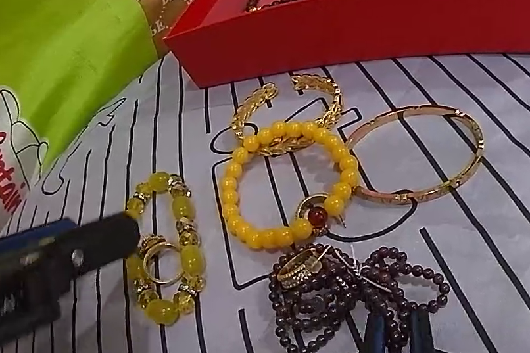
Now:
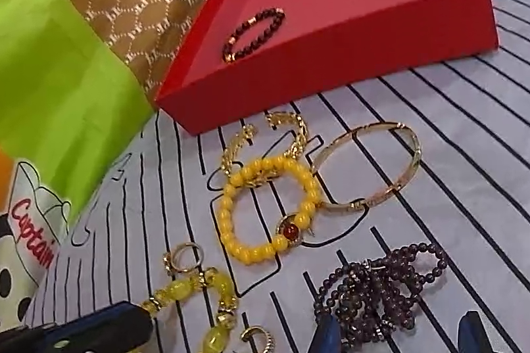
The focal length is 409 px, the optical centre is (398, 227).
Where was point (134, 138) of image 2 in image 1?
[131, 83]
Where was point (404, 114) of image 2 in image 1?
[462, 102]
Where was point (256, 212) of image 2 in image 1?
[270, 186]
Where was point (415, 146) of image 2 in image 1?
[477, 140]
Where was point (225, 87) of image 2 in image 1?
[251, 36]
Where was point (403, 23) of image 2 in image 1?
[477, 1]
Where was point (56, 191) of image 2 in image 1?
[35, 129]
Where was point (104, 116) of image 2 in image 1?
[103, 53]
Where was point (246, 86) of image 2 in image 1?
[276, 39]
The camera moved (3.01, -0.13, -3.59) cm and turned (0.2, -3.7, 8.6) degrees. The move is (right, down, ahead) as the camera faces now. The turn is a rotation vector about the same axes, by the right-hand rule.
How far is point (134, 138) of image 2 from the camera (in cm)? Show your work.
In image 1: (131, 83)
Lens distortion: too large to triangulate
Depth ≈ 31.9 cm
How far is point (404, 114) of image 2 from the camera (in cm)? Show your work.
In image 1: (462, 102)
Lens distortion: too large to triangulate
Depth ≈ 22.3 cm
